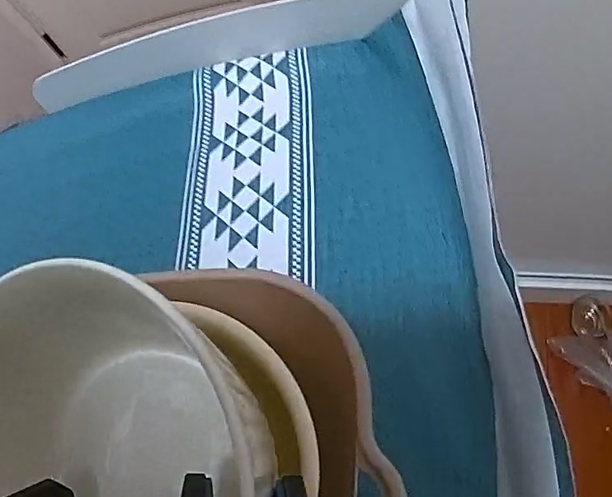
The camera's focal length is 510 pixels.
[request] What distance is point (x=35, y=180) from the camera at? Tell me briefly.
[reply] Approximately 26.4 cm.
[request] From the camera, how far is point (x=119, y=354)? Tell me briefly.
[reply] About 14.3 cm from the camera.
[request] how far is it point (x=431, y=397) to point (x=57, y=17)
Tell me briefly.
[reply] That's roughly 128.4 cm.
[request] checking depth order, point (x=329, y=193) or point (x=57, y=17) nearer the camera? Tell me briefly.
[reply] That's point (x=329, y=193).
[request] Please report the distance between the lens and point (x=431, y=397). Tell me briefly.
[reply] 16.4 cm from the camera.
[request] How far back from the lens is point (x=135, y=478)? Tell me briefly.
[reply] Around 13.1 cm.
